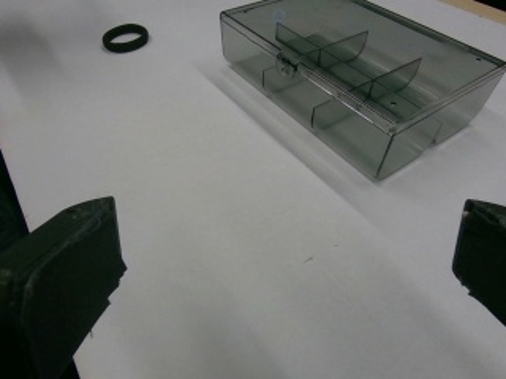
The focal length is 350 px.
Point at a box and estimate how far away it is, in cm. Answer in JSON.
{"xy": [381, 84], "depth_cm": 27.2}
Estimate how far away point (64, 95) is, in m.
0.286
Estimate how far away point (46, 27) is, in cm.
36.6
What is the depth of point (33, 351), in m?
0.055
